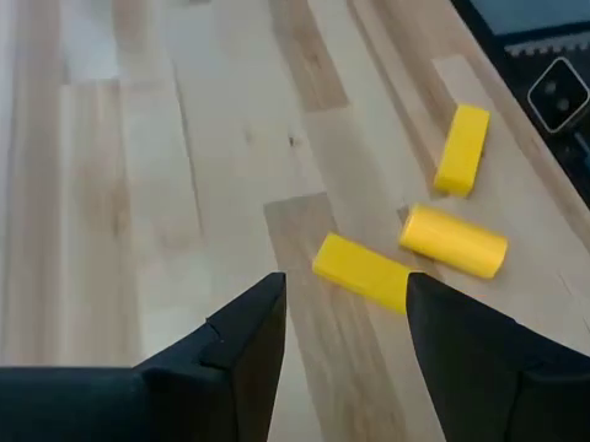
### sideways offset the yellow cylinder at <439, 235> vs gripper
Seen from the wrist camera, the yellow cylinder at <439, 235> is offset from the fingertips by 6.8 cm to the right.

### sideways offset the yellow block at <456, 173> vs gripper
Seen from the wrist camera, the yellow block at <456, 173> is offset from the fingertips by 9.1 cm to the right.

### If the gripper moves 7 cm in the direction it points, is it still short of the yellow cylinder at <439, 235>, or not?
Yes

### How far must the end effector move forward until its tips are level with the yellow block at <456, 173>?
The approach-axis offset between the TCP and the yellow block at <456, 173> is 17.9 cm.

